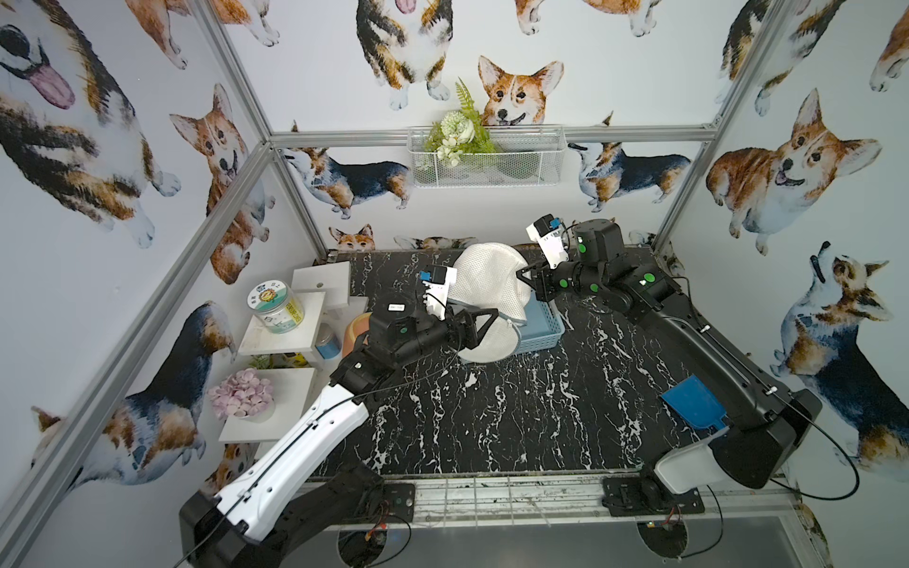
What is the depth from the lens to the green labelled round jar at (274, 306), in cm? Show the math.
Edges: (257, 324), (292, 289)
Real size ~ 9.9 cm
Apparent size = sqrt((292 - 257)**2 + (324 - 289)**2) = 49 px
Focal length ~ 350 px
Depth = focal length * real size / apparent size = 350 * 9.9 / 49 = 70.7 cm
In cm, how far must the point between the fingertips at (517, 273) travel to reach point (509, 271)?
2.3
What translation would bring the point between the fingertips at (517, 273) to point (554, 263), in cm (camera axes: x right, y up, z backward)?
5.5, 1.6, 9.4
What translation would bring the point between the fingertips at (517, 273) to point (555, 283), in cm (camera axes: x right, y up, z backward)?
5.7, -2.0, 9.3
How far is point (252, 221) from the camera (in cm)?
87.8
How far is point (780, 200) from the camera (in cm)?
78.8
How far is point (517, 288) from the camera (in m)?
0.73
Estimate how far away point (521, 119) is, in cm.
93.6
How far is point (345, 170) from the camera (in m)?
1.03
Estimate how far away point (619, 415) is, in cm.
87.5
